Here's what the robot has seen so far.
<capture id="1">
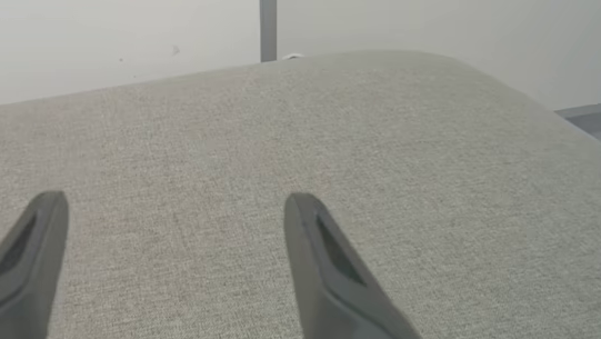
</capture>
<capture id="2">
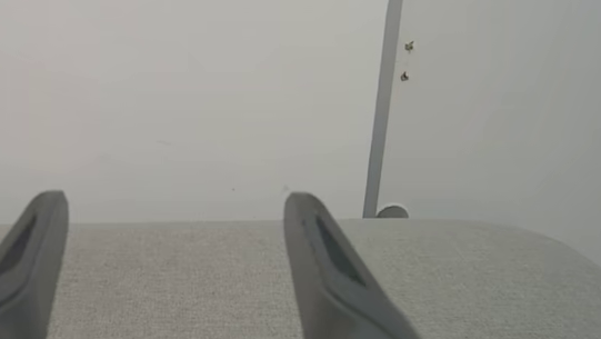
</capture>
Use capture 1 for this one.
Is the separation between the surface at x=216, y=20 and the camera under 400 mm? No
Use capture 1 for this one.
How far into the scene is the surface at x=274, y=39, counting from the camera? Somewhere near 646 mm.
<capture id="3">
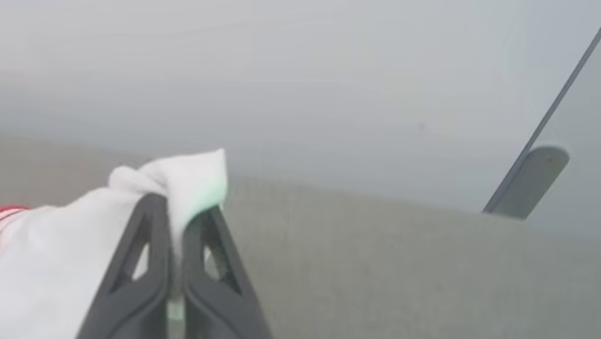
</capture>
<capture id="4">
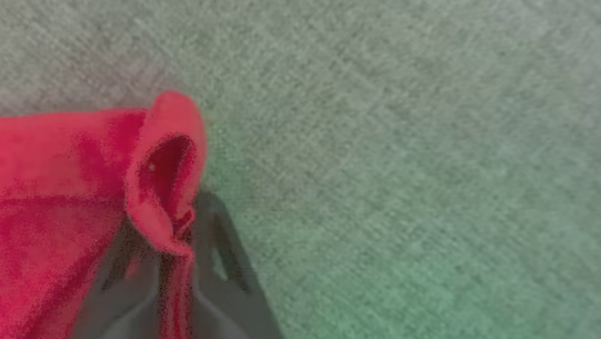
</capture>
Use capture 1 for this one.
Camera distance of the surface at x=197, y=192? It's roughly 295 mm from the lens.
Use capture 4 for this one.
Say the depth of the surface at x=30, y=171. 75 mm from the camera.
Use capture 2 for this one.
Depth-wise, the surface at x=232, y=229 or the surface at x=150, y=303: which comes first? The surface at x=150, y=303, it seems.
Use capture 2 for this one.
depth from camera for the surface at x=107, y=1 551 mm from the camera.
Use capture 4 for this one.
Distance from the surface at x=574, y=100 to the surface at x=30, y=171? About 89 mm apart.
